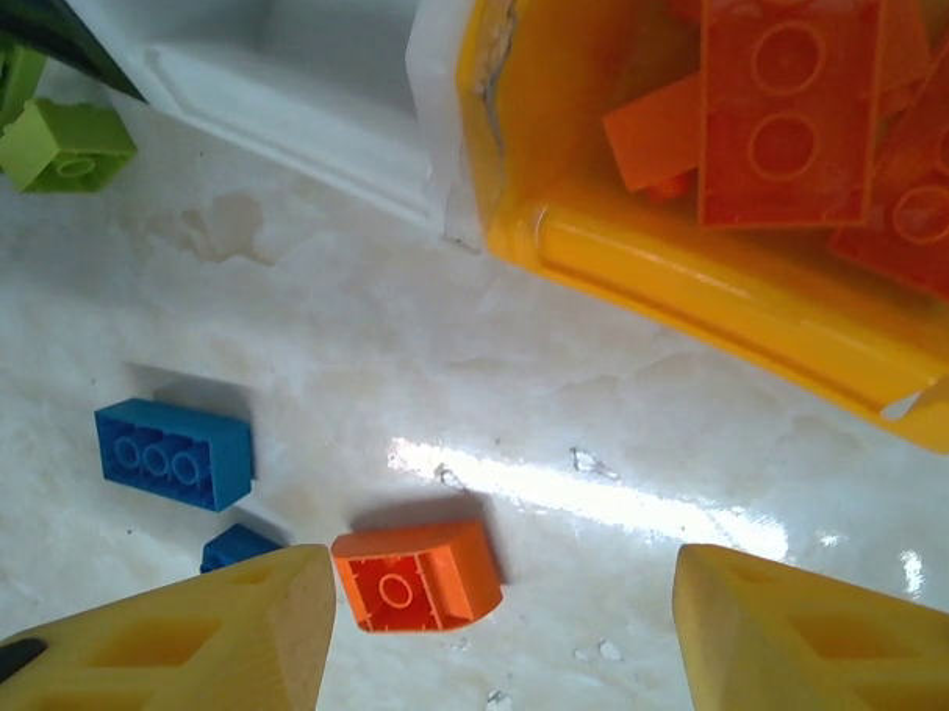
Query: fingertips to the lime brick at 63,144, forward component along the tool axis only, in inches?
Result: 6.2 inches
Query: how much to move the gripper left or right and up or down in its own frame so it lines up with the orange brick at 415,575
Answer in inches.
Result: Left: 1.2 inches and down: 3.7 inches
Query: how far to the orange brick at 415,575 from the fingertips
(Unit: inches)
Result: 5.3 inches
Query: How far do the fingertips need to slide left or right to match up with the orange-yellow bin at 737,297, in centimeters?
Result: Right: 5.1 centimeters
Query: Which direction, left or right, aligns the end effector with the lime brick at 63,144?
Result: Left
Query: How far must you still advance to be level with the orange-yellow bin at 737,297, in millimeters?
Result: 56 millimeters
